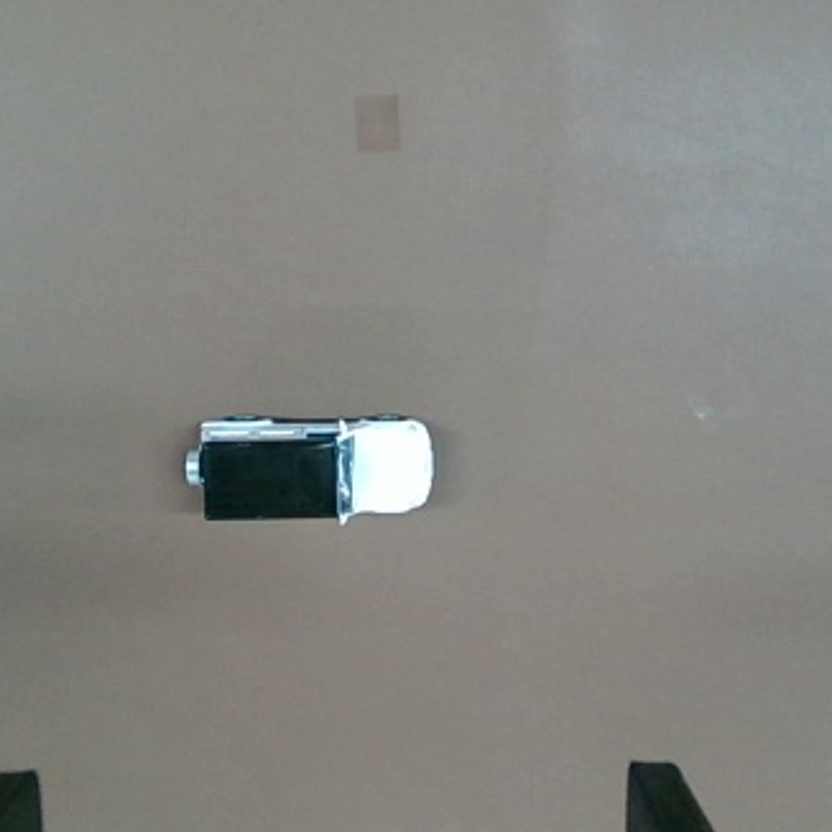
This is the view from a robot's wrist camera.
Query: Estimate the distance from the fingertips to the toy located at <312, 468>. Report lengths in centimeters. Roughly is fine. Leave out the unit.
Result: 37
